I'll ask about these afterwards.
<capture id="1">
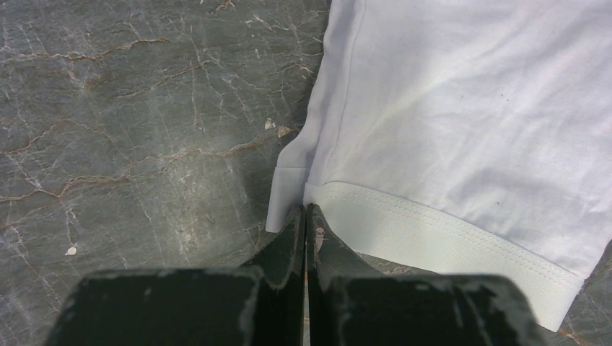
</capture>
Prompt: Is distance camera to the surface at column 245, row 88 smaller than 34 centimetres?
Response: Yep.

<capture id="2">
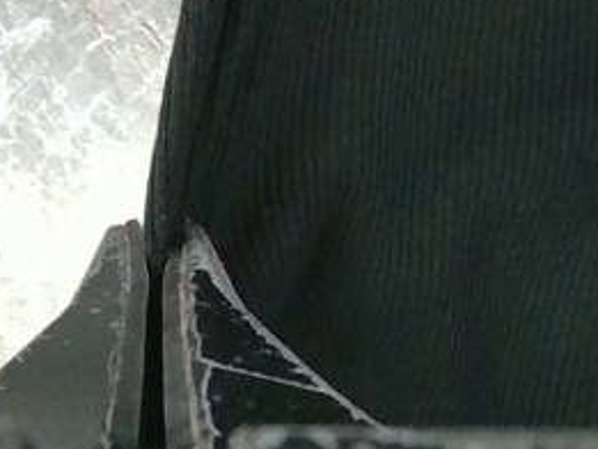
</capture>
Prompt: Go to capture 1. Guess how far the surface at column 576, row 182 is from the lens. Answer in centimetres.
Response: Close to 16.8 centimetres.

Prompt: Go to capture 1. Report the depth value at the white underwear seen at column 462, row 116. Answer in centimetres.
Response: That's 15.5 centimetres.

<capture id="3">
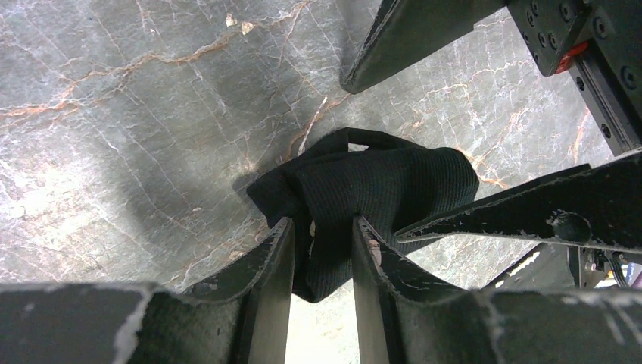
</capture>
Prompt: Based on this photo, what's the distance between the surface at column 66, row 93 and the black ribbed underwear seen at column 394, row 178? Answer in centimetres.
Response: Looks like 12.9 centimetres.

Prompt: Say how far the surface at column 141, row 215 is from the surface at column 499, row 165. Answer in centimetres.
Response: It comes to 24.0 centimetres.

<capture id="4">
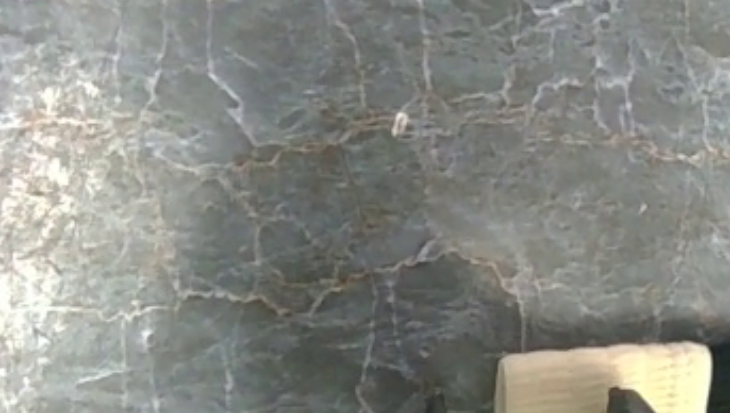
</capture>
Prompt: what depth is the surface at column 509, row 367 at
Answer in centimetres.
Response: Roughly 14.9 centimetres.

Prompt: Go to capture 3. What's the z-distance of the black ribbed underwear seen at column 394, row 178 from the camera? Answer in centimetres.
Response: 14.4 centimetres from the camera.

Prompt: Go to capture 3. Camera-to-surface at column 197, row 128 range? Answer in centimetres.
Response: It's 13.8 centimetres away.

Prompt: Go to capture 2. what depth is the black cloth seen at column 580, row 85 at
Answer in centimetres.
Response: 18.1 centimetres or so.

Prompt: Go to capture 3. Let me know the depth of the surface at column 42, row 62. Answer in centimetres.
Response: It's 11.1 centimetres away.

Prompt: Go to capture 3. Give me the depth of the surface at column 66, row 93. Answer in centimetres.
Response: About 11.5 centimetres.

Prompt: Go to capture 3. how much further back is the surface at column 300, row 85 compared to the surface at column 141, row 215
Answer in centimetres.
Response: Just about 2.8 centimetres.

